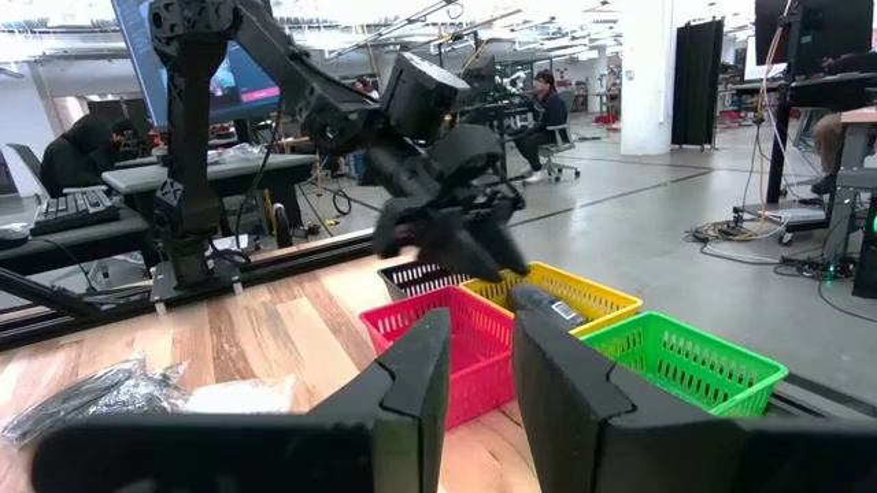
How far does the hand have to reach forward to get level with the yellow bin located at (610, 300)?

approximately 298 mm

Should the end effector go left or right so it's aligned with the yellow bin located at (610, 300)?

right

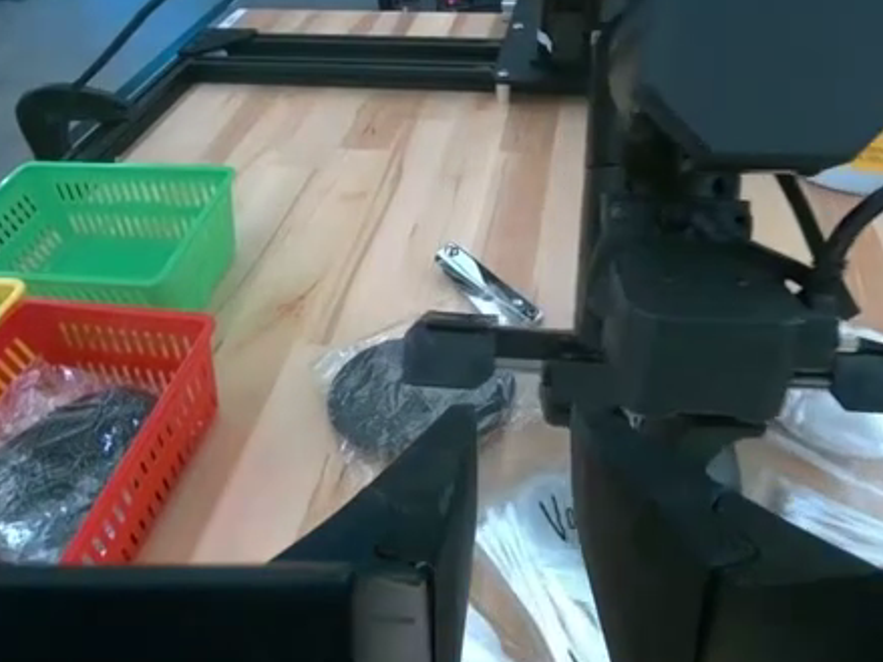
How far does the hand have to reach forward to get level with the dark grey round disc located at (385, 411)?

approximately 200 mm

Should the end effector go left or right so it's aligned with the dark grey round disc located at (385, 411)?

left

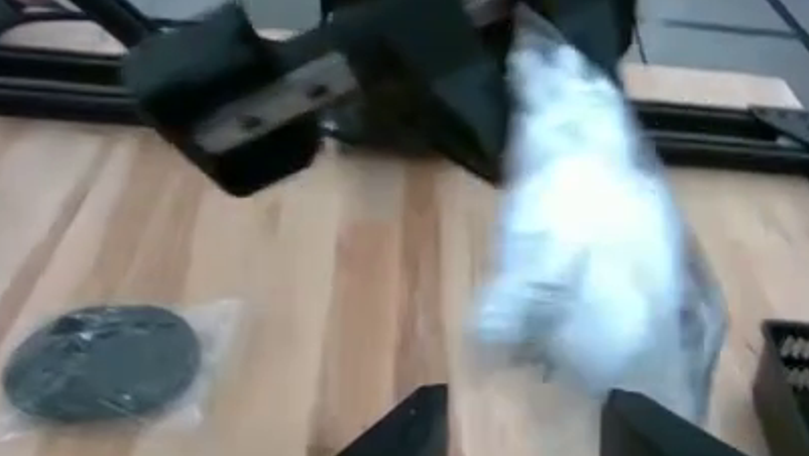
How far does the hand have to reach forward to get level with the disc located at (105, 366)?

approximately 213 mm

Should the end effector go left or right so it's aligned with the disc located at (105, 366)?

left

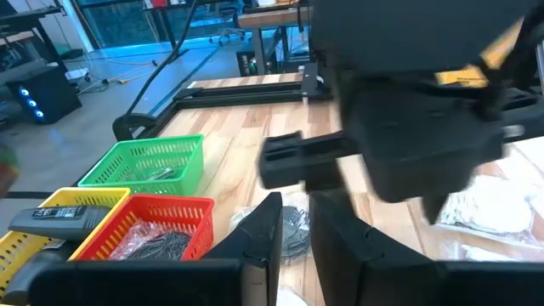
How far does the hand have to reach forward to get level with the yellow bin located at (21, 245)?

approximately 165 mm

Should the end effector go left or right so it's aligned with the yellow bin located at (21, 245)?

left

